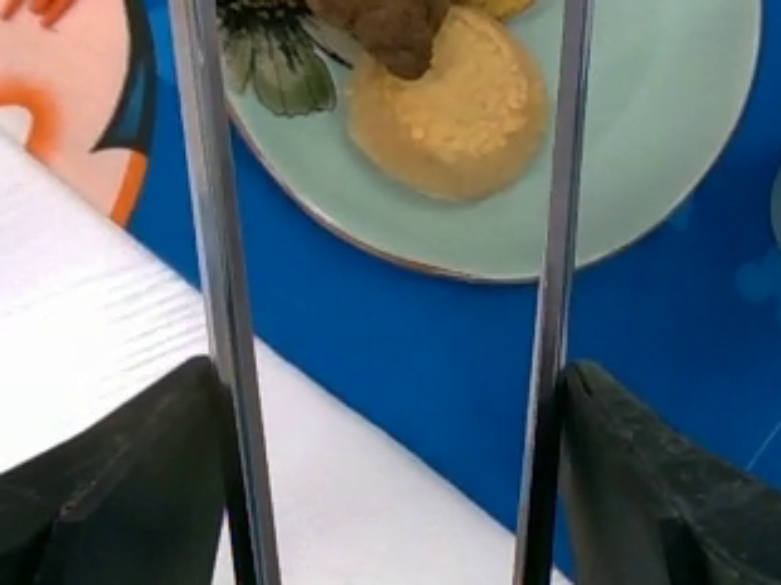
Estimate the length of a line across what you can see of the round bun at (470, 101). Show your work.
Physical span ≈ 6.3 cm
Opposite edges: (368, 157), (538, 65)
Span in the image = √((538 - 368)² + (157 - 65)²) = 193 px
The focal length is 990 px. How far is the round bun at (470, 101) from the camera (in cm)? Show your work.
Depth = focal length × physical span / span in the image = 990 × 6.3 / 193 = 32.3 cm
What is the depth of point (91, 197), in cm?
33.9
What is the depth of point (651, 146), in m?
0.353
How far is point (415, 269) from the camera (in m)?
0.337
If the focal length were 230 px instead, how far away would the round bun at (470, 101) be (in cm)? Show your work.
Depth = focal length × physical span / span in the image = 230 × 6.3 / 193 = 7.5 cm
